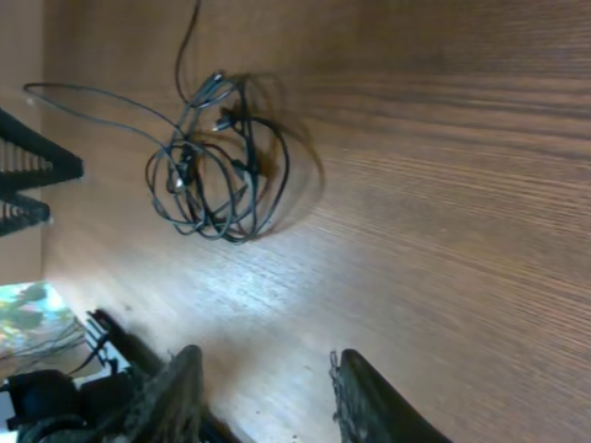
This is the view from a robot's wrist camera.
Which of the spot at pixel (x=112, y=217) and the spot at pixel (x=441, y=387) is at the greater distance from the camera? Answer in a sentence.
When the spot at pixel (x=112, y=217) and the spot at pixel (x=441, y=387) are compared by camera distance, the farther is the spot at pixel (x=112, y=217).
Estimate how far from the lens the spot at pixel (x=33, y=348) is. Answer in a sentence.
Relative to the camera, the spot at pixel (x=33, y=348) sits at a depth of 92.2 inches.
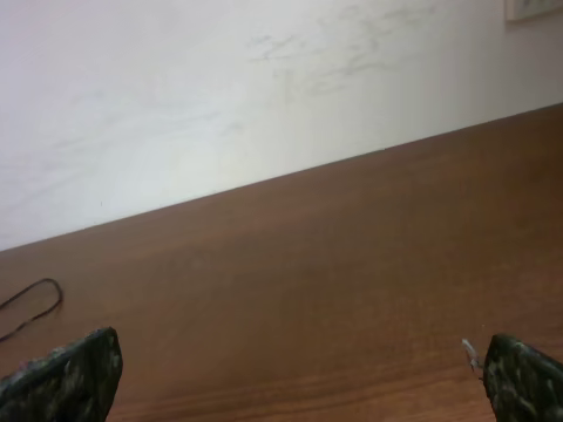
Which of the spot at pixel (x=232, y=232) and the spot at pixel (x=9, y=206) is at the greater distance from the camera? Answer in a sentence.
When the spot at pixel (x=232, y=232) and the spot at pixel (x=9, y=206) are compared by camera distance, the farther is the spot at pixel (x=9, y=206).
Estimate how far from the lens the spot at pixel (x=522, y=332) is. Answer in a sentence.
Relative to the camera, the spot at pixel (x=522, y=332) sits at a depth of 10.4 inches.
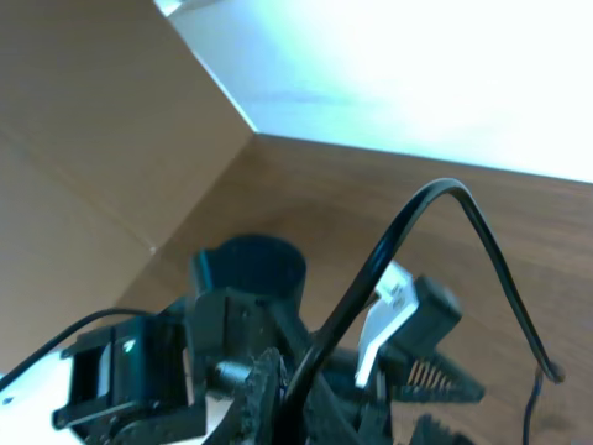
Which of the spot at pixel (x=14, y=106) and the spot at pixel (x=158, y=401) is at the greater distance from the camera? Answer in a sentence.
When the spot at pixel (x=14, y=106) and the spot at pixel (x=158, y=401) are compared by camera distance, the farther is the spot at pixel (x=14, y=106).
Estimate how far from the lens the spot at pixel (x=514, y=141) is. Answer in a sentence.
Relative to the camera, the spot at pixel (x=514, y=141) sits at a depth of 23.5 inches.
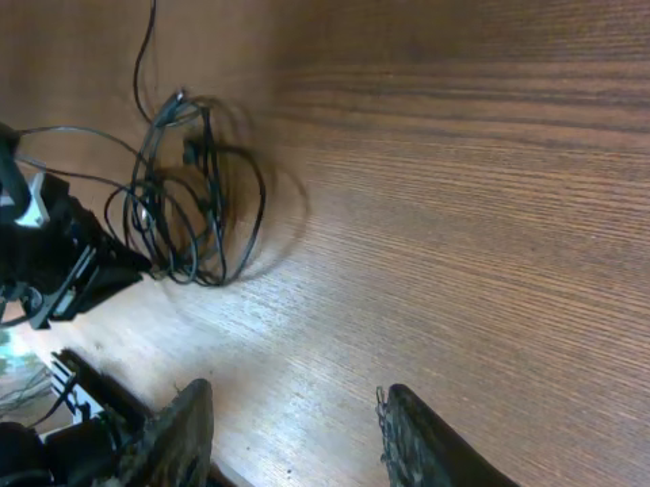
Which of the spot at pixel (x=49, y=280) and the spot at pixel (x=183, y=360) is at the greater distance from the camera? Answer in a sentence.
When the spot at pixel (x=49, y=280) and the spot at pixel (x=183, y=360) are compared by camera distance, the farther is the spot at pixel (x=183, y=360).
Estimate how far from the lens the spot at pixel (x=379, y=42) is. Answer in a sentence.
Relative to the camera, the spot at pixel (x=379, y=42) sits at a depth of 10.2 inches.
